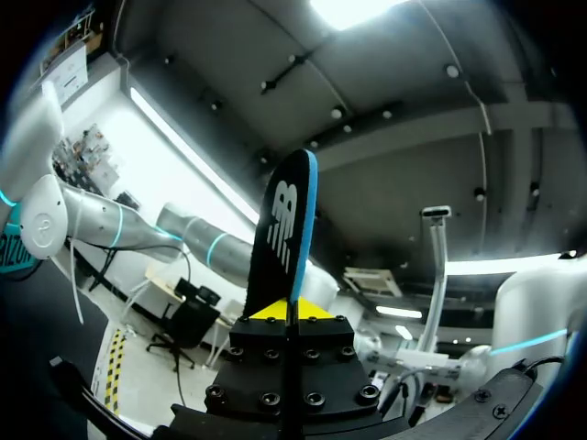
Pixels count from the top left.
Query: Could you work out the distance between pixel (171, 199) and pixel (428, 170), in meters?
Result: About 3.600m
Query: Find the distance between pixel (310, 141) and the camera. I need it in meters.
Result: About 2.397m
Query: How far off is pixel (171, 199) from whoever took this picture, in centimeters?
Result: About 251.4cm
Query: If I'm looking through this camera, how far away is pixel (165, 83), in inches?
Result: About 79.4in
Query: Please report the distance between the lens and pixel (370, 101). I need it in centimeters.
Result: About 166.3cm
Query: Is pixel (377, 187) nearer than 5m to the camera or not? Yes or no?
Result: Yes
